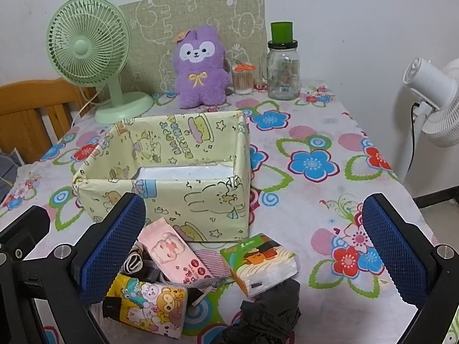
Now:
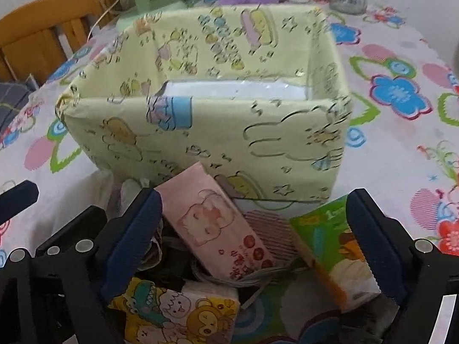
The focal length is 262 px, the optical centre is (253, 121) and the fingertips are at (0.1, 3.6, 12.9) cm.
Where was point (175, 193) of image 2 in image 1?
[149, 234]
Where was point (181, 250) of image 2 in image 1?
[154, 268]
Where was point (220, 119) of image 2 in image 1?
[171, 191]
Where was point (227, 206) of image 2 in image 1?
[180, 242]
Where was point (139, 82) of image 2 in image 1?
[121, 168]
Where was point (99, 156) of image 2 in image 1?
[100, 216]
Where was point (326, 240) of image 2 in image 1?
[236, 258]
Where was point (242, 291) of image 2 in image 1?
[190, 290]
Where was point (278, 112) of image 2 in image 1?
[200, 186]
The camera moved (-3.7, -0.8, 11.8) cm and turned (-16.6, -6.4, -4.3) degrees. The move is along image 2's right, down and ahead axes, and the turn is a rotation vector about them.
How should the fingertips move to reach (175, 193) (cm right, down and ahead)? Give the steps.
Match in image 1: (149, 234)
Lens distortion: too large to triangulate
Estimated depth ~ 14.7 cm
Right of the camera ~ -4.6 cm
Down from the camera ~ 4.3 cm
Offset = (right, down, depth) - fingertips = (-4.6, 4.3, 14.7) - (0.1, 3.6, 12.9) = (-4.7, 0.7, 1.8) cm
Would the fingertips close on that exact spot? no
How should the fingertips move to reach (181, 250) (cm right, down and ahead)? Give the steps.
Match in image 1: (154, 268)
Lens distortion: too large to triangulate
Estimated depth ~ 13.9 cm
Right of the camera ~ -4.3 cm
Down from the camera ~ 7.7 cm
Offset = (right, down, depth) - fingertips = (-4.3, 7.7, 13.9) - (0.1, 3.6, 12.9) = (-4.4, 4.1, 1.0) cm
Would the fingertips close on that exact spot? no
